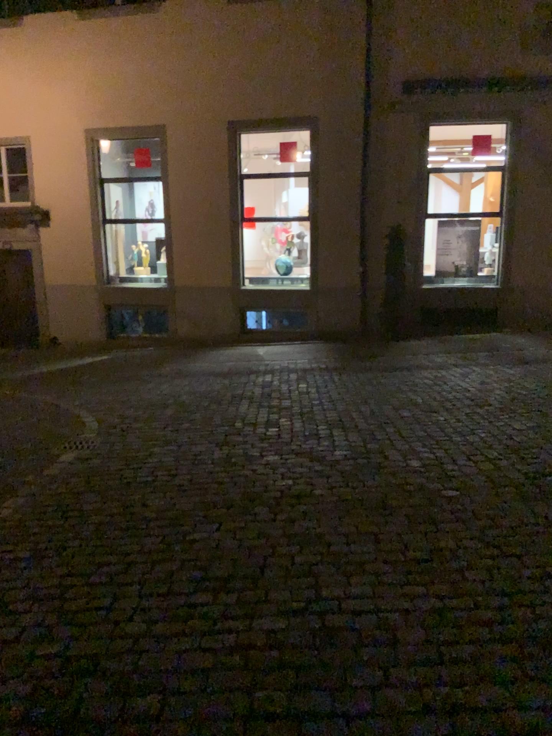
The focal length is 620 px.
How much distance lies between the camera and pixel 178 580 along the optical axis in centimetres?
314

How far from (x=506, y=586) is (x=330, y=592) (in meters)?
0.82

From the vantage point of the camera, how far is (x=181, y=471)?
4.90 meters

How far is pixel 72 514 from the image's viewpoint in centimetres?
412

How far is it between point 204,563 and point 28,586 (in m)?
0.90

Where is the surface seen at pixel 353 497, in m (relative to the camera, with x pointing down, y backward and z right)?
(0.93, -4.15, 0.53)

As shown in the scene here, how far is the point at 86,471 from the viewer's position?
4984 millimetres

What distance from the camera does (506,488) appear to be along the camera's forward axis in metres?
4.11

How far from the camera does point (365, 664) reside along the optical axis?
2395 mm

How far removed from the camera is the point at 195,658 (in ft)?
8.16

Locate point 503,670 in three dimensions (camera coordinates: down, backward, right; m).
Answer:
(1.16, -2.31, 0.86)

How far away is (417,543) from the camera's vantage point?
11.2 ft

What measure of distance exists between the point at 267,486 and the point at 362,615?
5.96ft

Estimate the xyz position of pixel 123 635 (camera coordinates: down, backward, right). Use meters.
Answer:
(1.20, -2.67, -0.66)

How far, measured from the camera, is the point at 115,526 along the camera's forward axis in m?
3.89

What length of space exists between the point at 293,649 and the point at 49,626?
1129 millimetres
